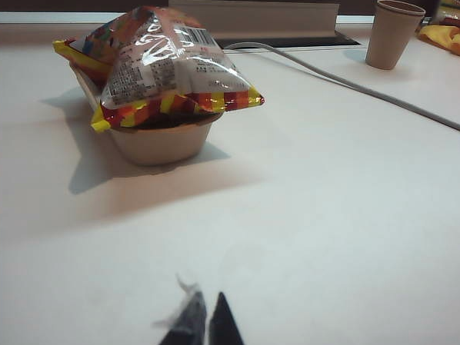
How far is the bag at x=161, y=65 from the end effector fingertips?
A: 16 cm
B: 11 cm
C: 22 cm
C: 22 cm
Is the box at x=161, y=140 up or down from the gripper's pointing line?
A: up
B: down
B: down
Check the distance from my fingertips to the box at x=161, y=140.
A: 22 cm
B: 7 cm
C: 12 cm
A: 22 cm
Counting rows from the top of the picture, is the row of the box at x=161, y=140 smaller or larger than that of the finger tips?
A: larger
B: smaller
B: smaller
